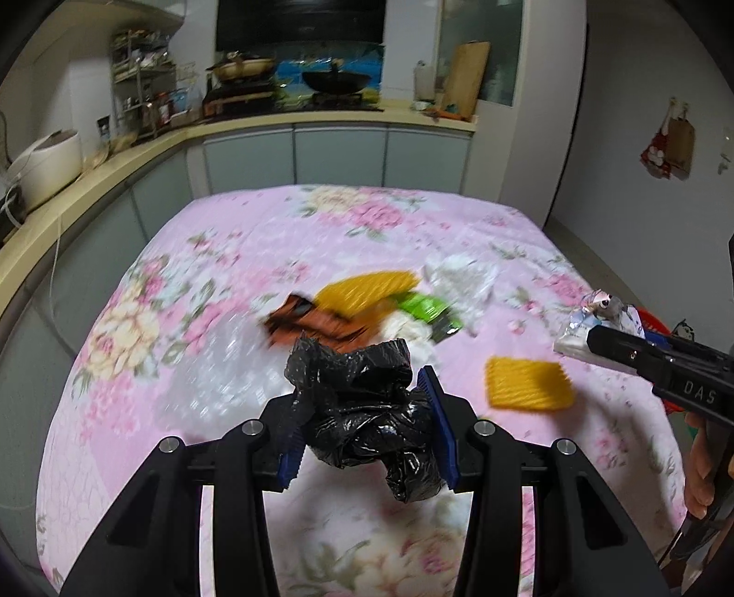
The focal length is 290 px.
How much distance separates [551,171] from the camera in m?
0.901

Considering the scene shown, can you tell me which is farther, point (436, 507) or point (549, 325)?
point (549, 325)

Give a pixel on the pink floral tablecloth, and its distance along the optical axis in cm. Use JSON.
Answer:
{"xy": [255, 238], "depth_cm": 34.2}

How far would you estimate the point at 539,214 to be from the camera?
1041 millimetres

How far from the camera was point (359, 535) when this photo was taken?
0.125 meters

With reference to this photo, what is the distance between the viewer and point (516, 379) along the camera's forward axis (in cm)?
20.3

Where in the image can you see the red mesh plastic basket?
(651, 322)

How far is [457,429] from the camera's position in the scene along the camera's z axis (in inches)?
2.97

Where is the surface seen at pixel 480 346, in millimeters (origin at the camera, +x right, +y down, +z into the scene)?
(103, 43, 242)

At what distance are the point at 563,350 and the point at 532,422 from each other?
2.80 inches

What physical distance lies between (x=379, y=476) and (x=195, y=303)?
23.6cm

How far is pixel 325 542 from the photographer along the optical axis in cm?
11.9

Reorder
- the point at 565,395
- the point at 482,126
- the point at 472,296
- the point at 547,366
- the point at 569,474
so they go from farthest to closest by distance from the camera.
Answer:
the point at 482,126, the point at 472,296, the point at 547,366, the point at 565,395, the point at 569,474

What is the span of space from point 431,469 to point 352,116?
112.1 centimetres

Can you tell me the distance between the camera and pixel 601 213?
5.123 ft

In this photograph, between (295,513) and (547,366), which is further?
(547,366)

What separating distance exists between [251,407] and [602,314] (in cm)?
22.5

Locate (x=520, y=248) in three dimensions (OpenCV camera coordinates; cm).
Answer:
(22.9, -7.6, 37.8)

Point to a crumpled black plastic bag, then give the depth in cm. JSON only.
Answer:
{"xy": [362, 410], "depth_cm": 9.3}

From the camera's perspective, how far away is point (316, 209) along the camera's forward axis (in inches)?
15.86
